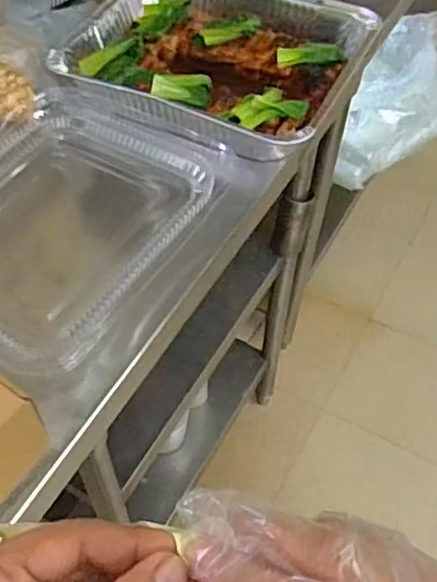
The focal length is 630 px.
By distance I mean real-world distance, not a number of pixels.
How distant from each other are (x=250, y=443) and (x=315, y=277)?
60.1 cm

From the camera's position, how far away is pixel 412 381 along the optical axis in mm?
1615

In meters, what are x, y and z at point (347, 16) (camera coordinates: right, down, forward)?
(0.152, -0.325, 0.779)

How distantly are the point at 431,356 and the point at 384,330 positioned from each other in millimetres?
136

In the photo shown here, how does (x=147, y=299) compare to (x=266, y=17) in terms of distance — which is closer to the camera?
(x=147, y=299)

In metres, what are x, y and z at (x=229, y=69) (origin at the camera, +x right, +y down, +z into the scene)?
(0.012, -0.259, 0.758)

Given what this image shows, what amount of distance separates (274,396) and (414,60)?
79.6 cm

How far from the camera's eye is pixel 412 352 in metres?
1.663

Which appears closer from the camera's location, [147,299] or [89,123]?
[147,299]

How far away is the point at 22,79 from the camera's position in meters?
0.727

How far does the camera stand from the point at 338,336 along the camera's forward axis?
5.534 feet

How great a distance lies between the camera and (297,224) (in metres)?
1.024

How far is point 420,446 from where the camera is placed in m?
1.536

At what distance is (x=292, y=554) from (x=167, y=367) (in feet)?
2.264

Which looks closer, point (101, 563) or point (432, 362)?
point (101, 563)

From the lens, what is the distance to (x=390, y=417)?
61.90 inches

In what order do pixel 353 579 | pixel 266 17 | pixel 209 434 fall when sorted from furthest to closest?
pixel 209 434
pixel 266 17
pixel 353 579

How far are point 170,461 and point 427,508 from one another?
1.779 feet

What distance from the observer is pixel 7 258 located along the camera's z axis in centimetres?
62.9

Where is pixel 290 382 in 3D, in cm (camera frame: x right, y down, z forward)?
(18.0, 23.2, 158.6)

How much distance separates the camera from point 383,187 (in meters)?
2.051

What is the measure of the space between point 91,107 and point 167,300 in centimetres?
28.2

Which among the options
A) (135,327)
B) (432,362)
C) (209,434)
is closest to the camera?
(135,327)
